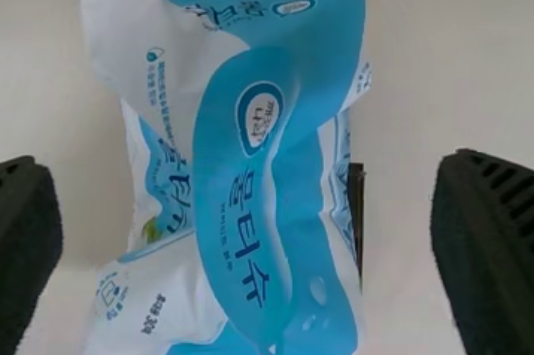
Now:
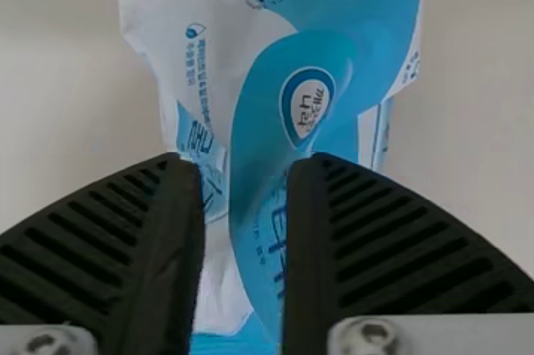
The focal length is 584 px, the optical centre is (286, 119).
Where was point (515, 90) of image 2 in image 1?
[471, 46]
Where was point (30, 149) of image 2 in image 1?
out of view
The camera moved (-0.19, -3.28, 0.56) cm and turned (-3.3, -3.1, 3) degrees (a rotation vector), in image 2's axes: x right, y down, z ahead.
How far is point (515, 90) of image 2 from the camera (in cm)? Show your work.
In image 1: (471, 46)
Lens distortion: small
Corrected for the turn = (471, 46) rotated by (3.3, 3.1, -3) degrees = (503, -1)
Disparity in y = -1 - 90 = -91 px
Pixels from centre = -1 - 119 = -120 px
Depth = (focal length × move down - pixels from centre × move ahead) / disparity = (584 × (-3.28) - (-120) × 0.56) / (-91) = (-1915.52 - (-67.2)) / (-91) = -1848.32 / (-91) = 20.3 cm
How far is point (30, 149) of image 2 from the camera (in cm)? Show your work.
In image 1: out of view, so can't triangulate
Depth by eye ≈ 19.3 cm
